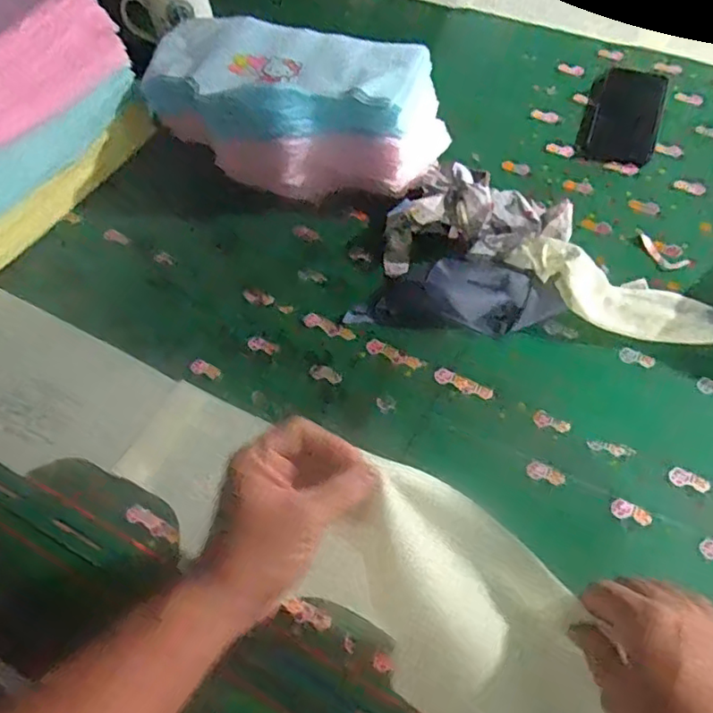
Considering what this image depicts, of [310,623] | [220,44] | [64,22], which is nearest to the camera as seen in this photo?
[310,623]

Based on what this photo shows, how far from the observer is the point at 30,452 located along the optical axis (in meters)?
0.578

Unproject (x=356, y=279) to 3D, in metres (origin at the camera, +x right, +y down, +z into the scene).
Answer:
(0.000, -0.085, 0.658)

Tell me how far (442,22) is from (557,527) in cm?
74.5

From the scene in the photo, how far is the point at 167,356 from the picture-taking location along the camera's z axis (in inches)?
24.68

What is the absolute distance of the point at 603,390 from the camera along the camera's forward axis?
1.874ft

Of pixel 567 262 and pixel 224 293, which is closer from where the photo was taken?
pixel 567 262

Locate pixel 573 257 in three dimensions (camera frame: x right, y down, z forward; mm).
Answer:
(219, -100, 598)

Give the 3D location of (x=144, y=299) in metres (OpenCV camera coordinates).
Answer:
(-0.238, -0.064, 0.668)

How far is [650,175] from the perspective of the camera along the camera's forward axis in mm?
704

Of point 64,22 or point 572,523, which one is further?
point 64,22

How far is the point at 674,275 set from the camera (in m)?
0.632

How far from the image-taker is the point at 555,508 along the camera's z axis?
52.4cm

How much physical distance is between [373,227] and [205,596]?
46.7 centimetres

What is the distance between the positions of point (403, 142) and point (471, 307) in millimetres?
206

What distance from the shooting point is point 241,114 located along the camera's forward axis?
0.672 m

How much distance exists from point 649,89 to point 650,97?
17mm

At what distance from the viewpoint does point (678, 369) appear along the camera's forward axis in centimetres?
57.4

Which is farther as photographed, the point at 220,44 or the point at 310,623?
the point at 220,44

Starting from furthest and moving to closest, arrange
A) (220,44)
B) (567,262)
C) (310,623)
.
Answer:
(220,44) > (567,262) > (310,623)

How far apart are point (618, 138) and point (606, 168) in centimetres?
5.2

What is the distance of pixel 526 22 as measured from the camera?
0.888 metres

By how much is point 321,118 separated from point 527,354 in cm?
33.9
